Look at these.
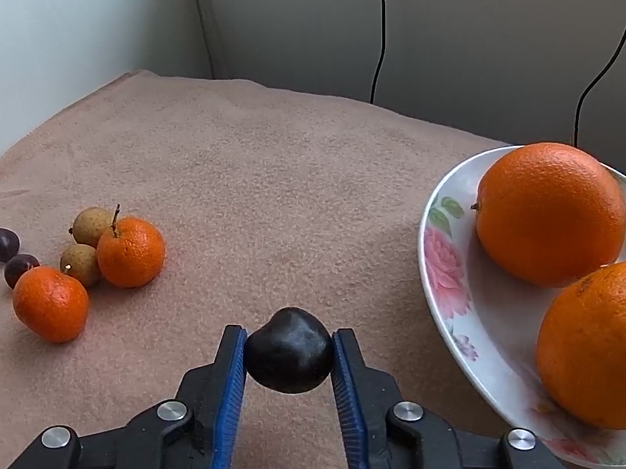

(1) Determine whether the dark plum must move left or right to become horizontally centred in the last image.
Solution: Right
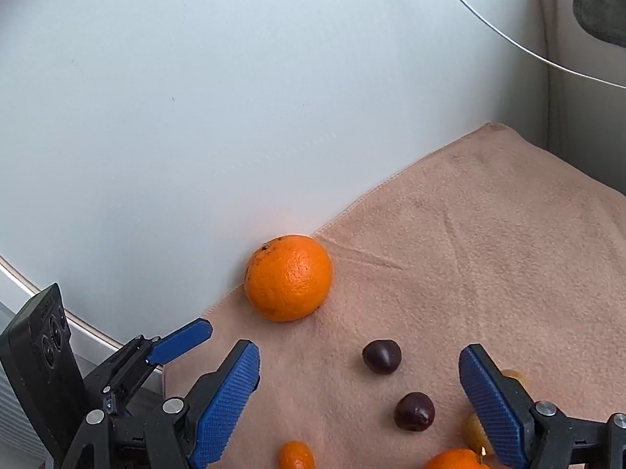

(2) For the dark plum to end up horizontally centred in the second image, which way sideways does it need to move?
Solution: Left
